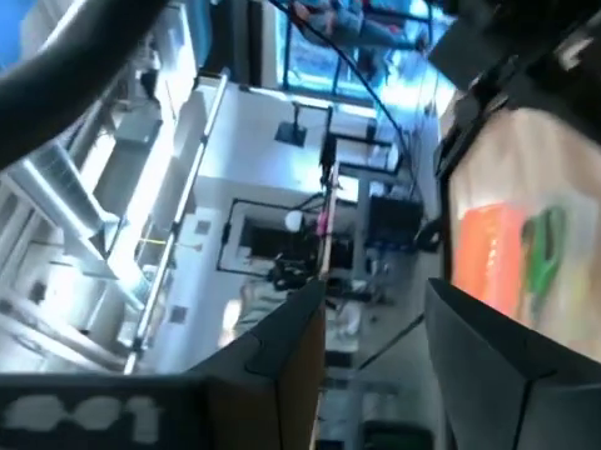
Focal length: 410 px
Need the closer of pixel [421, 411] and pixel [129, 351] to the camera.

pixel [421, 411]

Is pixel [483, 198] or pixel [175, 266] the nearer one?

pixel [483, 198]

What is the distance between the camera and pixel [380, 375], in m?

3.59 m

